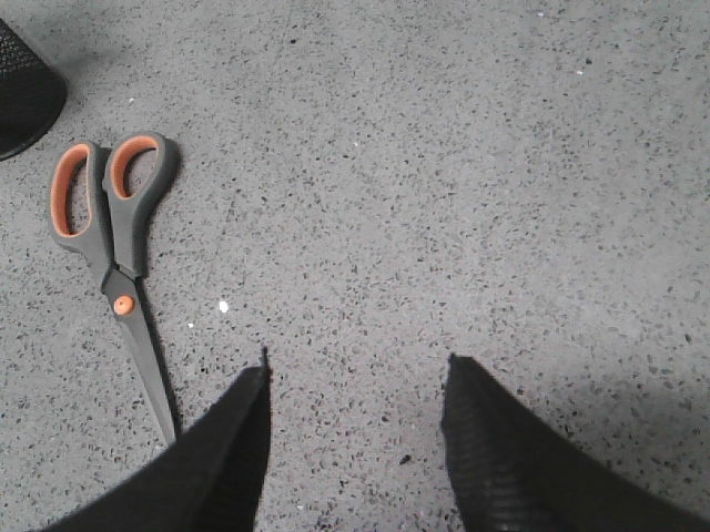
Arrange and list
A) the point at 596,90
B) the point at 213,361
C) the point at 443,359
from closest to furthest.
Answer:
the point at 443,359
the point at 213,361
the point at 596,90

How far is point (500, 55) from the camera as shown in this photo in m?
0.303

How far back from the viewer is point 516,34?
1.010 feet

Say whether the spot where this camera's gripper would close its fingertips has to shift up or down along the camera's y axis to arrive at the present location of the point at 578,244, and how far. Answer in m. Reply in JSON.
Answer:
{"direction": "up", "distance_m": 0.036}

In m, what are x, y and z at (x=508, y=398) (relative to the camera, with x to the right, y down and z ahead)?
(0.026, 0.025, 0.094)

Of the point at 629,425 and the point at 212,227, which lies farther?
the point at 212,227

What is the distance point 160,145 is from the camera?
0.314 m

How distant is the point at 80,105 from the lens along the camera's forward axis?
36.7 cm

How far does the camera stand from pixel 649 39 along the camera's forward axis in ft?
0.934

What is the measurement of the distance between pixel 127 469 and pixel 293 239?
0.420ft

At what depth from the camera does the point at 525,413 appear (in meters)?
0.089

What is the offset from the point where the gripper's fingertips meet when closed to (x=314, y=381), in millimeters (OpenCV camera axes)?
(-20, 24, 122)

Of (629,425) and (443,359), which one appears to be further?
(443,359)

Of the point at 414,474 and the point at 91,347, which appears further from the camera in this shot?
the point at 91,347

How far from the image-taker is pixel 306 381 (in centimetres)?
24.0

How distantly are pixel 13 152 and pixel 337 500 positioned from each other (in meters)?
0.305

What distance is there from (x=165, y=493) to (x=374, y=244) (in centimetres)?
20.1

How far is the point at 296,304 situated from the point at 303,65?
0.524 feet

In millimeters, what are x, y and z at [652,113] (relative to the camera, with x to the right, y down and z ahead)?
(141, -68, 263)

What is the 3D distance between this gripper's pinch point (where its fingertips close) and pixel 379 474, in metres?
0.113

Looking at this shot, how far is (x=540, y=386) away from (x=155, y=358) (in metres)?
0.173

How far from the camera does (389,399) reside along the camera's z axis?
22.8 centimetres

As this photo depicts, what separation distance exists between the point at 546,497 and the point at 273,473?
0.180 m

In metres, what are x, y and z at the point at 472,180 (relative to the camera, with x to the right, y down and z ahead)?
(0.056, -0.037, 0.269)

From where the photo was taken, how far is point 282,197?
0.291 meters

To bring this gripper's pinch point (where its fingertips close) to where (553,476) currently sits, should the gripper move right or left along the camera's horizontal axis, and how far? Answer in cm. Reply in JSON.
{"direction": "right", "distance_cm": 2.5}

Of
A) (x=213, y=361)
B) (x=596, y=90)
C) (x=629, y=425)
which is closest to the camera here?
(x=629, y=425)
